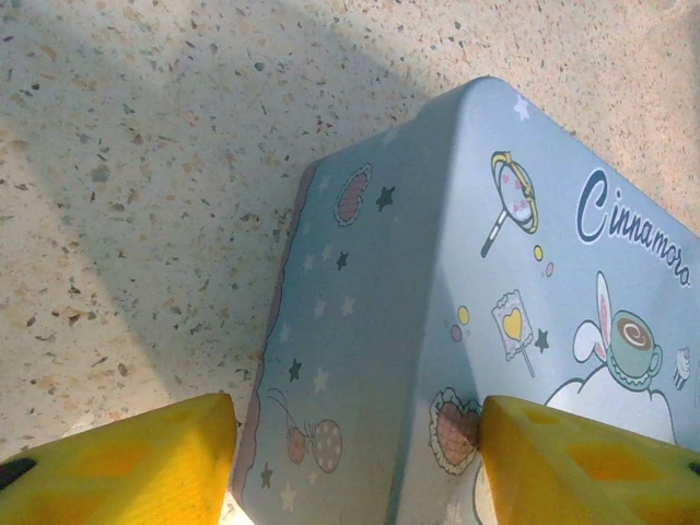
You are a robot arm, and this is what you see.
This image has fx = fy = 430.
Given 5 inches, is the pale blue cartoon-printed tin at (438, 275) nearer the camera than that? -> Yes.
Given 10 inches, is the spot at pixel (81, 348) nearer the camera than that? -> Yes.
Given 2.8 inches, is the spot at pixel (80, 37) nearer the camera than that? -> No.
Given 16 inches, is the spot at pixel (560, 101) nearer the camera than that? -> Yes.
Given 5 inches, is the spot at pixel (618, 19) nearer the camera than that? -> No.
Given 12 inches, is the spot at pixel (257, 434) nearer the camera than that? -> Yes.
